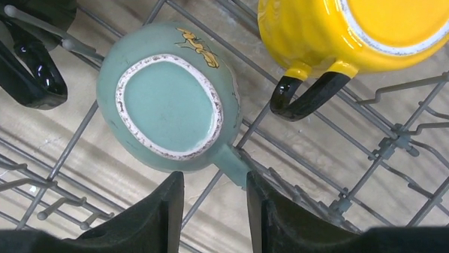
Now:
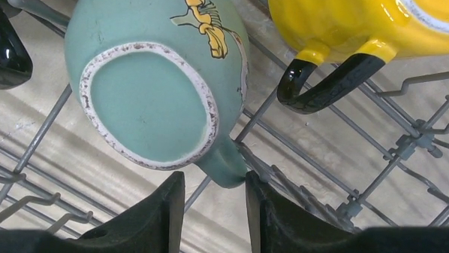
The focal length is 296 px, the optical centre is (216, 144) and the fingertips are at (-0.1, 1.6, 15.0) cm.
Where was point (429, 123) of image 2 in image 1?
[406, 126]
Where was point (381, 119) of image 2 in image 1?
[365, 124]
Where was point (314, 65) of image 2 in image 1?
[299, 80]
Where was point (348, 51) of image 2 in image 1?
[325, 69]
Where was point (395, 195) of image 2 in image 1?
[384, 193]
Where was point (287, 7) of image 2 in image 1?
[274, 35]
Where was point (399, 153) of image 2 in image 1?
[381, 153]
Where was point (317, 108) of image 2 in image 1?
[302, 116]
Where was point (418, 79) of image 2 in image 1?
[389, 88]
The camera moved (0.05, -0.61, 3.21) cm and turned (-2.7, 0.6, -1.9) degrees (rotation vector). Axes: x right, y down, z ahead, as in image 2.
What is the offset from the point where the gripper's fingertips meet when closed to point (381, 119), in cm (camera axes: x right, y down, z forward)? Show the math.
In image 1: (365, 124)
Lens distortion: small, but the point shifts too little to triangulate reliably
Depth by eye ≈ 24.5 cm
Right of the camera = (x - centre x) * depth / focal length = (381 - 216) * 24.5 / 296 = 13.7 cm
Down from the camera = (y - centre y) * depth / focal length = (119 - 144) * 24.5 / 296 = -2.1 cm
From the fingertips = (right, down, depth) - fingertips = (13.7, -2.1, 24.5) - (-0.1, 1.6, 15.0) = (13.8, -3.7, 9.5) cm
Between the fingers? no
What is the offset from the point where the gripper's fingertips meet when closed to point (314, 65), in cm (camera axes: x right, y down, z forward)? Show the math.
In image 1: (299, 80)
Lens distortion: small
Corrected for the turn = (299, 80) rotated by (2.7, -0.6, 1.9) degrees = (299, 68)
Disparity in x = 299 - 314 = -15 px
Pixels from centre = 299 - 216 = 83 px
Depth = (focal length * move right - pixels from centre * move ahead) / disparity = (296 * 0.05 - 83 * 3.21) / (-15) = (14.8 - 266.43) / (-15) = -251.63 / (-15) = 16.8 cm
Right of the camera = (x - centre x) * depth / focal length = (314 - 216) * 16.8 / 296 = 5.6 cm
Down from the camera = (y - centre y) * depth / focal length = (65 - 144) * 16.8 / 296 = -4.5 cm
From the fingertips = (right, down, depth) - fingertips = (5.6, -4.5, 16.8) - (-0.1, 1.6, 15.0) = (5.7, -6.1, 1.8) cm
Between the fingers? no
